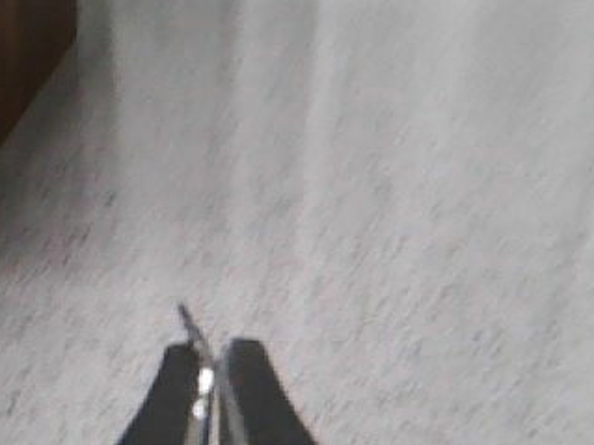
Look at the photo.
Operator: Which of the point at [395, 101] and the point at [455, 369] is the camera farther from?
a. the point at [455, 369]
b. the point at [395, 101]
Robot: b
